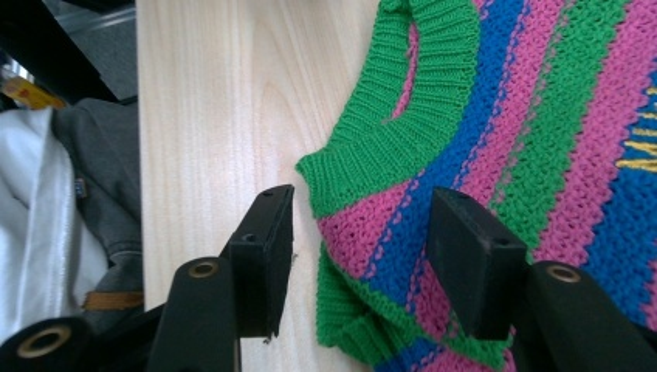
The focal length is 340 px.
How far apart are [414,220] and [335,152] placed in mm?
50

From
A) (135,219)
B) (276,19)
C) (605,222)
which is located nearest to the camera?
(605,222)

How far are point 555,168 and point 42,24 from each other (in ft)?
1.504

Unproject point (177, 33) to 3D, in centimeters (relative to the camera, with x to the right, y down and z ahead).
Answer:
(-8.4, -8.6, 18.8)

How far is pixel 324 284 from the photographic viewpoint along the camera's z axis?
0.130 m

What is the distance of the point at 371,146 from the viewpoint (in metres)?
0.141

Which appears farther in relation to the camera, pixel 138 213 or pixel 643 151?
pixel 138 213

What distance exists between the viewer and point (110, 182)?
0.269m

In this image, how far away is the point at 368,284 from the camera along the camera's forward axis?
114 mm

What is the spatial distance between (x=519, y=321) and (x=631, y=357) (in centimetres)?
2.1

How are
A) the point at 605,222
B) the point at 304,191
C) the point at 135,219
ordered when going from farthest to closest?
the point at 135,219
the point at 304,191
the point at 605,222

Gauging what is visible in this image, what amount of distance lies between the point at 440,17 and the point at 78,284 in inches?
10.86

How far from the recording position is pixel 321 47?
0.560 feet

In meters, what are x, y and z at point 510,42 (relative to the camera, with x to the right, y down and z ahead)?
(0.078, -0.062, 0.143)

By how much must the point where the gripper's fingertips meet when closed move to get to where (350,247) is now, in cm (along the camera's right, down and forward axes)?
(-0.1, 1.3, 0.7)

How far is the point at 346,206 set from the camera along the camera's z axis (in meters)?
0.126

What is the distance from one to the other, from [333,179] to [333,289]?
4.3cm

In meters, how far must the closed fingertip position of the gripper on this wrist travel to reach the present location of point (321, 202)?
0.021

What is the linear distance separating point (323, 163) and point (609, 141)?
0.103m

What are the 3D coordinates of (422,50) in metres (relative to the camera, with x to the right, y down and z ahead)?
(0.043, -0.061, 0.151)

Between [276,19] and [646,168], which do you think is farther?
[276,19]

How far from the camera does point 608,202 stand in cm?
10.9

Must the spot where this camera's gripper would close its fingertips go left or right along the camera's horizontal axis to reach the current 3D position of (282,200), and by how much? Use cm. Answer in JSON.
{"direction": "left", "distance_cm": 2.1}

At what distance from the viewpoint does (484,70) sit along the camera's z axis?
5.57 inches

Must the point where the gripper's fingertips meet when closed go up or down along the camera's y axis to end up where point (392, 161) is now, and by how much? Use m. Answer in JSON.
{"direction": "up", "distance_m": 0.018}

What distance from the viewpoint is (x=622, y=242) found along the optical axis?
0.105 m

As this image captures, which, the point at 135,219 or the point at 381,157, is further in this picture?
the point at 135,219
